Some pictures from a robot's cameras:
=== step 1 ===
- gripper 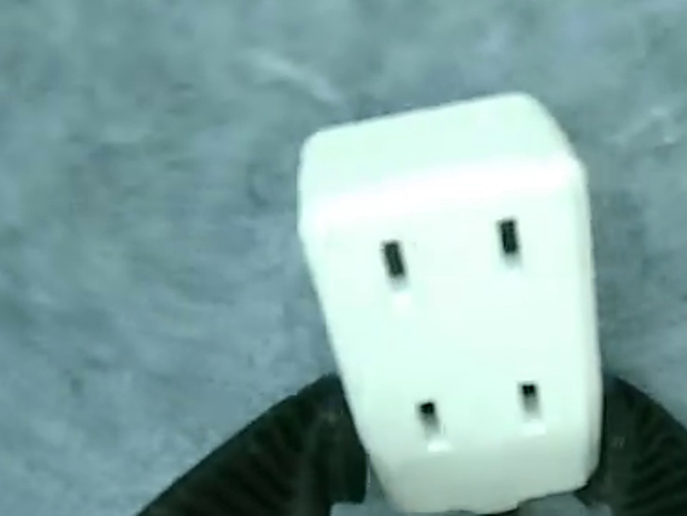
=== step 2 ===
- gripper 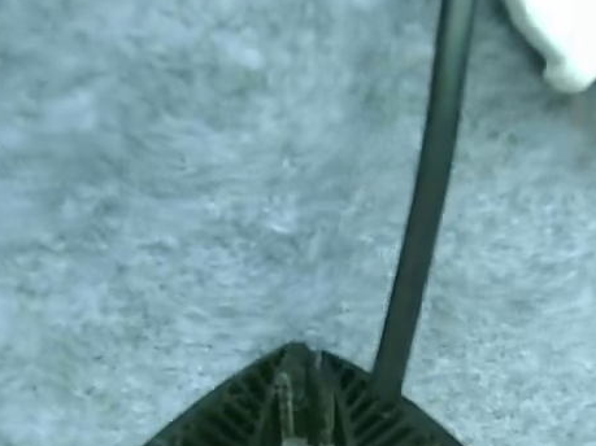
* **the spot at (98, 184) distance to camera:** 0.109 meters.
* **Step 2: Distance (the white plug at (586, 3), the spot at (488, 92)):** 0.021 meters.
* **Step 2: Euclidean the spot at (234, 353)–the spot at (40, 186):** 0.047 meters.
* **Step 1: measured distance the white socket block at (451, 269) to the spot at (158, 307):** 0.049 meters.
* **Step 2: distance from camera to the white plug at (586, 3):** 0.084 meters.
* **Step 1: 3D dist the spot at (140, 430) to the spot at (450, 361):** 0.056 meters.
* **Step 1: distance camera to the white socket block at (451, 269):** 0.086 meters.
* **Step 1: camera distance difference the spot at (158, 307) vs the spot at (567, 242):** 0.034 meters.
